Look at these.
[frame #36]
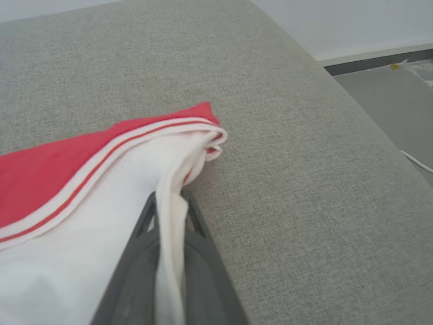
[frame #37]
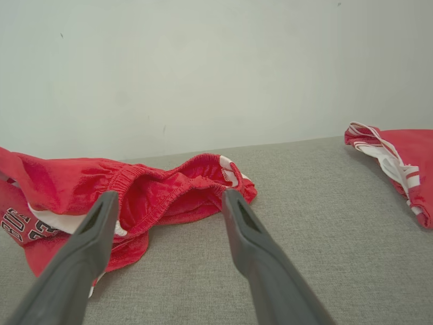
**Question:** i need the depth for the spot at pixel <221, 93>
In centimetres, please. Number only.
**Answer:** 60.4

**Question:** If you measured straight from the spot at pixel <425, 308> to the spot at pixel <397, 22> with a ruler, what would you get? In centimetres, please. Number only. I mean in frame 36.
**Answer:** 94.4

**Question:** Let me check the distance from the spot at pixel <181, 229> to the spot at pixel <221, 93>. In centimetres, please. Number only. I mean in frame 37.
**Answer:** 40.4

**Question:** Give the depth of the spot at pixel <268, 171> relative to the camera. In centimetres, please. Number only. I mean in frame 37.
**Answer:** 37.3

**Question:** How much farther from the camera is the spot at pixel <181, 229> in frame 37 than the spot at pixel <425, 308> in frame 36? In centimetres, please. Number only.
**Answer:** 12.7

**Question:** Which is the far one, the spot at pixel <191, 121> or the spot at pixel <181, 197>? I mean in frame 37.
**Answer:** spot at pixel <191, 121>

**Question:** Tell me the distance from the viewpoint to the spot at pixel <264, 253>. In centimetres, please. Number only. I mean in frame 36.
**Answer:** 15.0

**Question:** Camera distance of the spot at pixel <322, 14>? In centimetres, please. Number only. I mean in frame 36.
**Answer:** 71.1

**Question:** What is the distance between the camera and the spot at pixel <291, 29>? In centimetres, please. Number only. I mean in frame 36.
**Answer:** 70.3

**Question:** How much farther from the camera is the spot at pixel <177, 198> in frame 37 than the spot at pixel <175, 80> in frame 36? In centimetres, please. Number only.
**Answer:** 4.6

